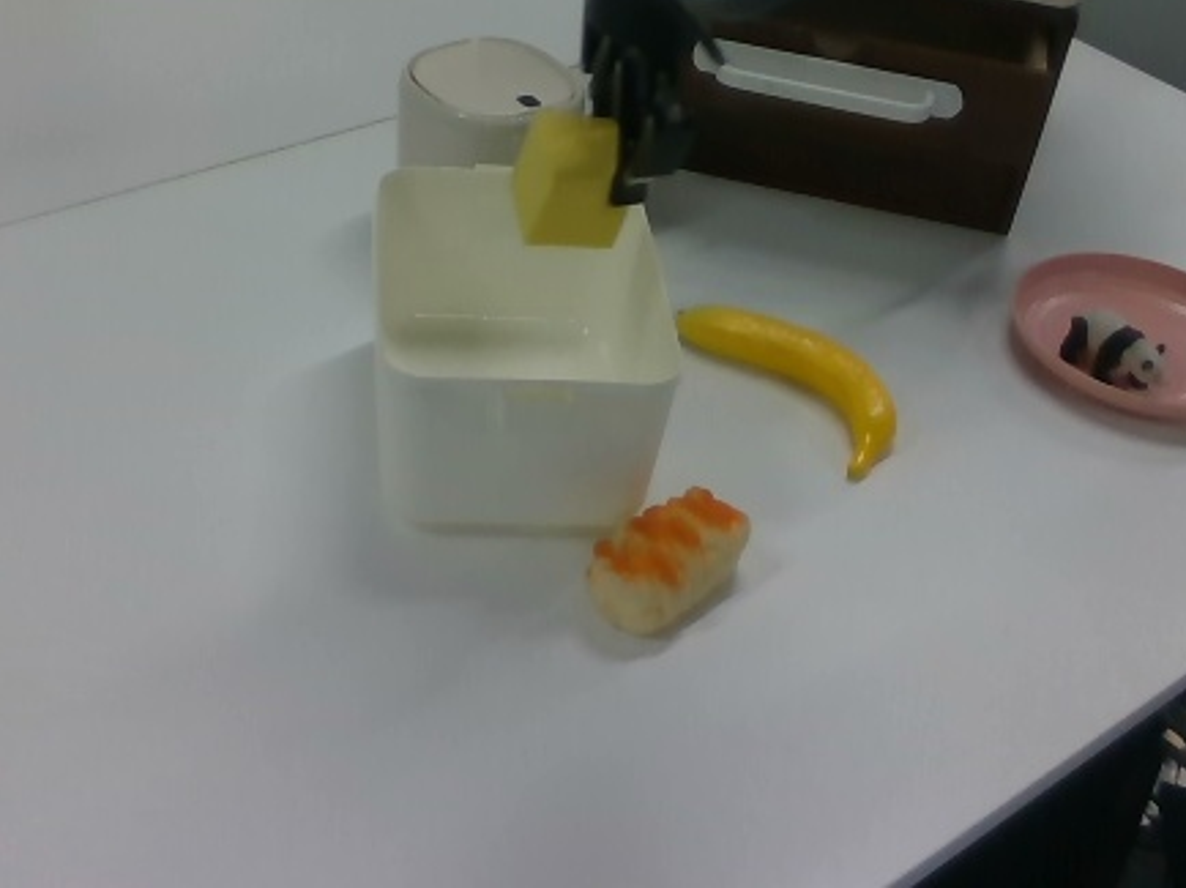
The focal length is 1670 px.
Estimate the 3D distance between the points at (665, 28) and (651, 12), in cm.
1.4
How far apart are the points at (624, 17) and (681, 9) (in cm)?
3.3
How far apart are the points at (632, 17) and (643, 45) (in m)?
0.018
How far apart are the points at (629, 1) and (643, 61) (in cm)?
4.6
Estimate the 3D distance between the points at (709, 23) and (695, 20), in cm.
1.7
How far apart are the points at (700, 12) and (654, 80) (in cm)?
4.7
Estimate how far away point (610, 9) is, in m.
0.932
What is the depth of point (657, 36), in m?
0.931
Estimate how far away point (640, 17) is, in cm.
92.4
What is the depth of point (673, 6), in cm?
91.8
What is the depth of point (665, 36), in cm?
93.2
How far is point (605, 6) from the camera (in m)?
0.935
